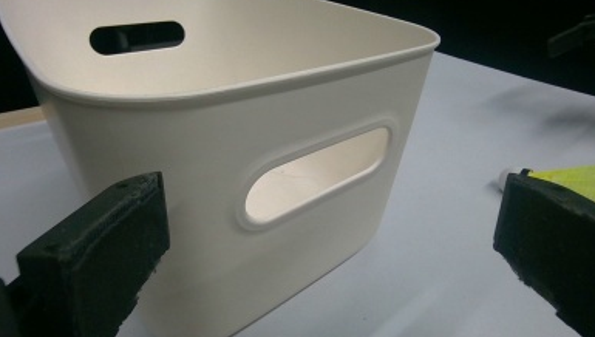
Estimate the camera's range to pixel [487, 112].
466 millimetres

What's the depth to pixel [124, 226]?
67 millimetres

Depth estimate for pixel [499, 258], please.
249 millimetres

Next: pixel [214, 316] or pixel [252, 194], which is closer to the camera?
Pixel [214, 316]

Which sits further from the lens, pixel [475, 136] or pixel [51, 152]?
Pixel [475, 136]

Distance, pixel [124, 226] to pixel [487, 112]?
509 millimetres

